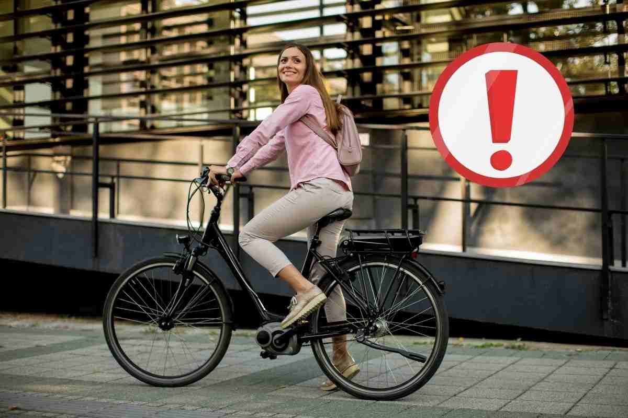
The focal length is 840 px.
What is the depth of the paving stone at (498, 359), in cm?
586.3
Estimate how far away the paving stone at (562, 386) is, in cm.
478.5
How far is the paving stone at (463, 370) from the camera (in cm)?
527.0
